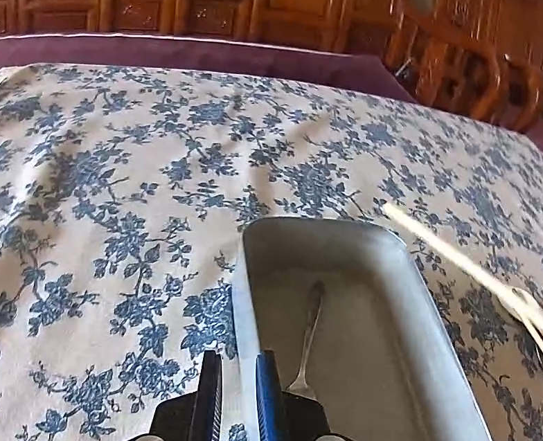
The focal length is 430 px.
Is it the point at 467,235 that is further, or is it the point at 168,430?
the point at 467,235

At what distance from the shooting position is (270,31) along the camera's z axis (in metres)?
1.192

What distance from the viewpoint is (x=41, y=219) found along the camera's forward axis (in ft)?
1.029

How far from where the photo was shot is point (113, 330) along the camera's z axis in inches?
10.05

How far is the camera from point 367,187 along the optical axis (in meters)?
0.455

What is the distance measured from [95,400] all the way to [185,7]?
1172 mm

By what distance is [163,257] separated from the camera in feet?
1.033

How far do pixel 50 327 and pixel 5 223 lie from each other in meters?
0.112

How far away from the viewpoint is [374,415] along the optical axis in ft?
0.804

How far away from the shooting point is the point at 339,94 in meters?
0.655

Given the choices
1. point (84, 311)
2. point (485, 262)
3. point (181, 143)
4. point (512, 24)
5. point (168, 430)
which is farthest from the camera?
point (512, 24)

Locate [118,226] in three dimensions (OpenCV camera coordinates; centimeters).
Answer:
(-12.4, 0.4, 33.2)

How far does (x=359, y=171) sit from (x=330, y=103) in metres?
0.187

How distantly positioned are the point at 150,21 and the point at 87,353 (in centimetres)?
113.2

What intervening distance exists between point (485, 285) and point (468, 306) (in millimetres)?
38

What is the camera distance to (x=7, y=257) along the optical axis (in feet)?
0.894

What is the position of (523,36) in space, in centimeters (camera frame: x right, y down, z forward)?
(94.7, -70.3, 128.1)

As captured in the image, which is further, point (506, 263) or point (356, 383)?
point (506, 263)

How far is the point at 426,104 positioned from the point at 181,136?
0.819 m

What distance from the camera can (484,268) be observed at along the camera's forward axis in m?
0.392

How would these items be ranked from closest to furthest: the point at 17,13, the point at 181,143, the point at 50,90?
the point at 181,143, the point at 50,90, the point at 17,13

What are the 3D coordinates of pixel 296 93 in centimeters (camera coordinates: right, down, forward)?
(3.8, -19.0, 61.8)

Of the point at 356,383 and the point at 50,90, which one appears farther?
the point at 50,90
